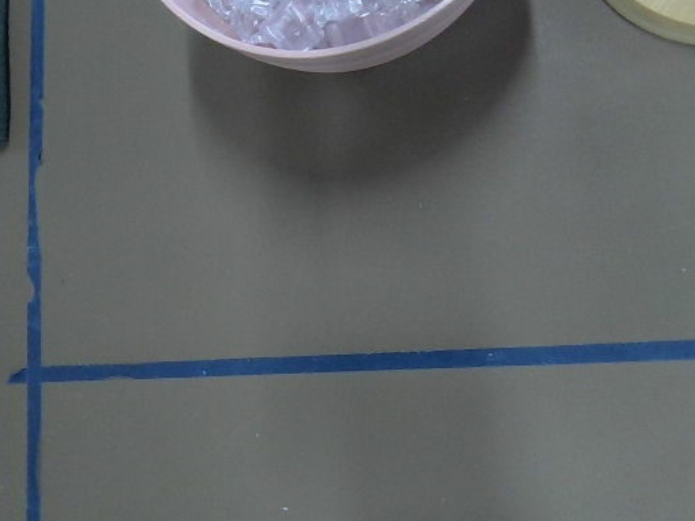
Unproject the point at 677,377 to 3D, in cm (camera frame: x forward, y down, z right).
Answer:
(32.1, 6.0, 17.0)

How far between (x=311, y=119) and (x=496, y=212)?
0.121m

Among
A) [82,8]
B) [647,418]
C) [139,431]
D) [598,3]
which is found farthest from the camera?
[82,8]

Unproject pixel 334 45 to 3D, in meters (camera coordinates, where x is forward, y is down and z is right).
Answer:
(0.311, -0.106, -0.006)

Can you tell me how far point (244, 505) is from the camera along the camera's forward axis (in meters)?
0.362

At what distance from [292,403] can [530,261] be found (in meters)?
0.155

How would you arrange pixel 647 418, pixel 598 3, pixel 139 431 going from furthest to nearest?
pixel 139 431, pixel 598 3, pixel 647 418

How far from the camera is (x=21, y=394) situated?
1.297 feet

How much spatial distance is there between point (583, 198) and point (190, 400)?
9.88 inches

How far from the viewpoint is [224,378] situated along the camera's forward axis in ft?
1.214

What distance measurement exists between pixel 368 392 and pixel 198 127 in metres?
0.189

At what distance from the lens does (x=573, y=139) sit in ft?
1.119

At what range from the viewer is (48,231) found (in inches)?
15.77

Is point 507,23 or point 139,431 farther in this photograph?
point 139,431

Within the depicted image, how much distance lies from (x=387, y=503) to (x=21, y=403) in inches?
9.23

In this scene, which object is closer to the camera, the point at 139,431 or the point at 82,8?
the point at 139,431

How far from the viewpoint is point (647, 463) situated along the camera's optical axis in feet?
1.053

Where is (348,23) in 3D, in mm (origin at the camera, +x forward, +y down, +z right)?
(312, -117, 0)

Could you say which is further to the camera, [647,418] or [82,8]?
[82,8]

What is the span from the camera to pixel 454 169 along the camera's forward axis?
35.3cm

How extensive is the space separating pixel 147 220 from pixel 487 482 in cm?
24.8

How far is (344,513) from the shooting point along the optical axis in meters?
0.350

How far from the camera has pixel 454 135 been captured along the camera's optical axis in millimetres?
354
